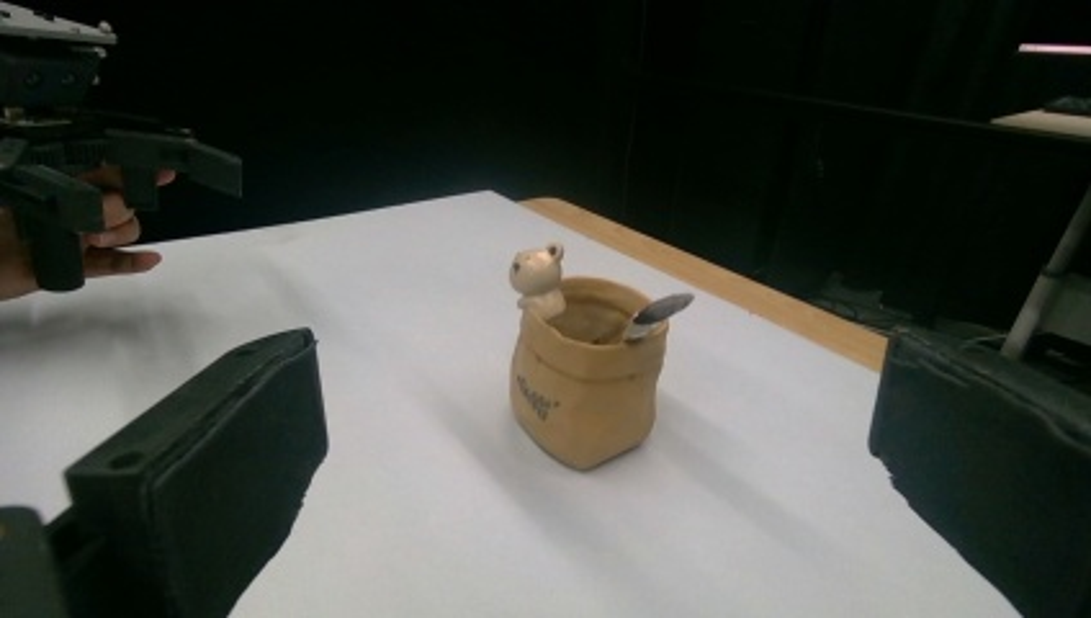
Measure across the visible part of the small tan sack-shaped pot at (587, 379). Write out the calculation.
Physical span: about 10.4 cm
Opposite edges: (572, 467), (599, 281)
Span in pixels = sqrt((599 - 572)^2 + (467 - 281)^2) = 188 px
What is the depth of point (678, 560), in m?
0.249
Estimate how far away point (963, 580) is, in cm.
24.7
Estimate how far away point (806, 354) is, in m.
0.409
